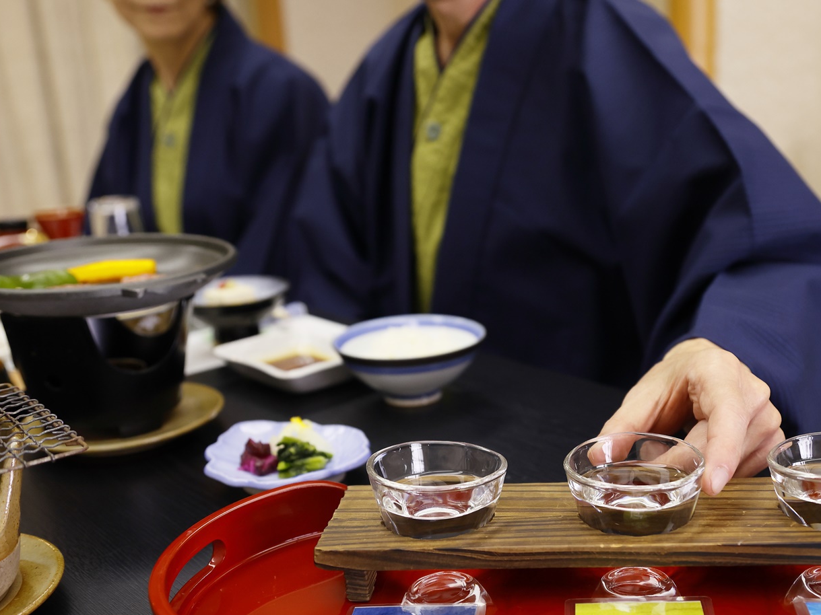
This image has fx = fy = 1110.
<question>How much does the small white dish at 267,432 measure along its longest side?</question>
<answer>It measures roughly 96 millimetres.</answer>
